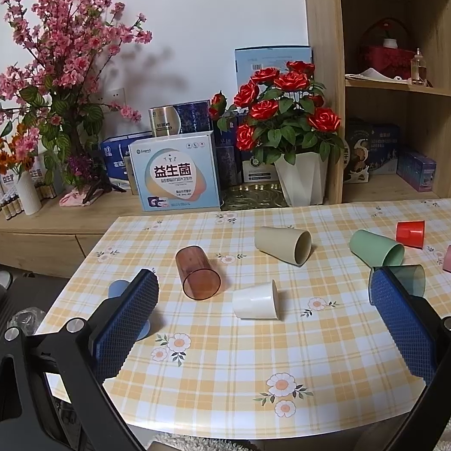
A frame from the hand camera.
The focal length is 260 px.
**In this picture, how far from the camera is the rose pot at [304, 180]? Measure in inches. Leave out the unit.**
28.9

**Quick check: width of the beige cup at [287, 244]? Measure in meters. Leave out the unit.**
0.064

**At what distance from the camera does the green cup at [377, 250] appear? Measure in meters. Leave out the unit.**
0.454

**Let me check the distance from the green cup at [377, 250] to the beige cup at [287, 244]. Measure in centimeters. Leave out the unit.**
17.4

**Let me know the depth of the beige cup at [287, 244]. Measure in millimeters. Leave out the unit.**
498

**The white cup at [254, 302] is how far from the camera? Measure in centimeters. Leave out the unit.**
37.6

